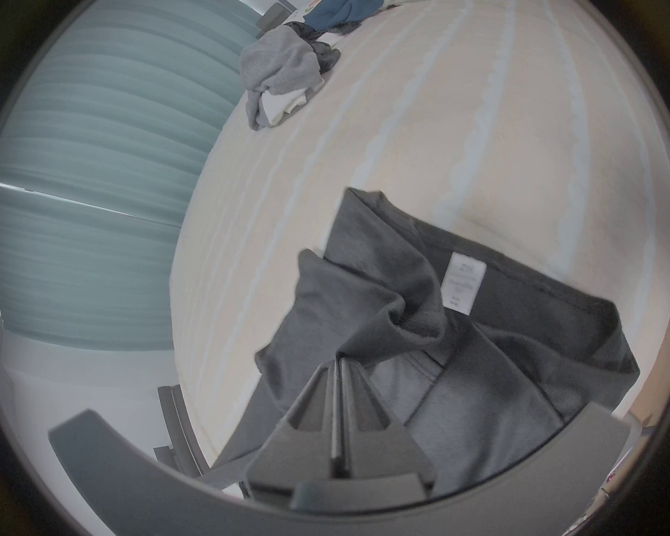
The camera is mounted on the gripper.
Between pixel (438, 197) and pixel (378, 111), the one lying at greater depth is pixel (378, 111).
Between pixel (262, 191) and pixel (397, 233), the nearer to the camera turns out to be pixel (397, 233).
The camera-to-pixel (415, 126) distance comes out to 11.6 cm.
